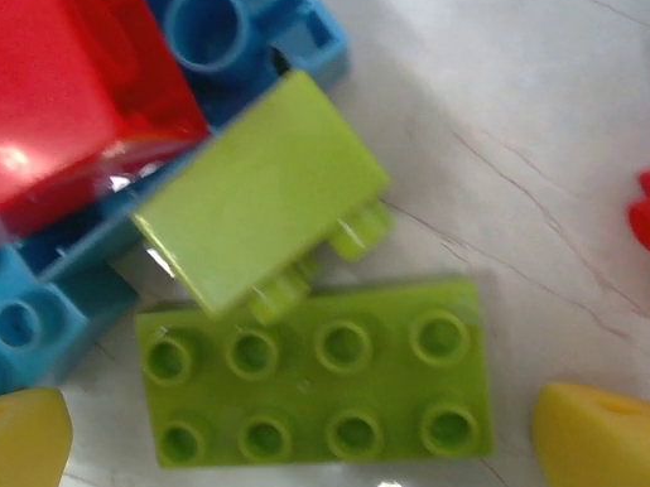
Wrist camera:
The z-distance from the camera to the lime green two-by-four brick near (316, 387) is 90 millimeters.
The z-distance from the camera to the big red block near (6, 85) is 44 millimeters.
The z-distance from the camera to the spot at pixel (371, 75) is 93 millimeters.
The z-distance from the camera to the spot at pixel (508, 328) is 96 millimeters.
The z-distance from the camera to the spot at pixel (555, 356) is 96 millimeters.
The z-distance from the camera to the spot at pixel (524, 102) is 91 millimeters.
